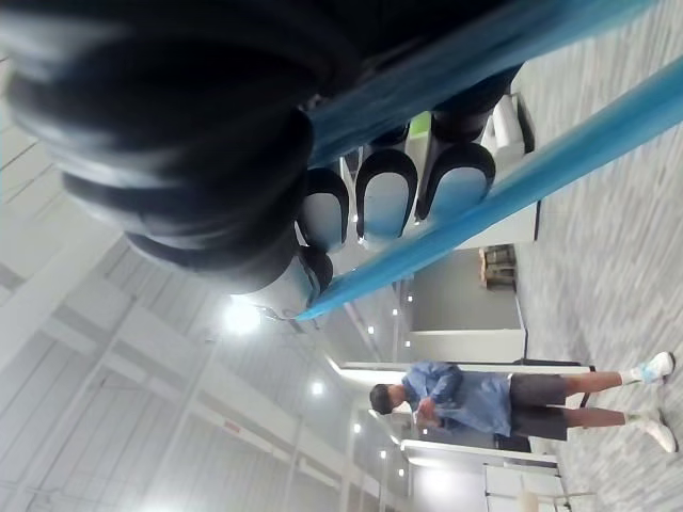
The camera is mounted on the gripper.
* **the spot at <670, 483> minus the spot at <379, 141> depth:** 150 centimetres
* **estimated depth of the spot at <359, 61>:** 6 centimetres
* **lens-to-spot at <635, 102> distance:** 10 centimetres
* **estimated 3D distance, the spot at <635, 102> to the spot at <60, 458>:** 250 centimetres
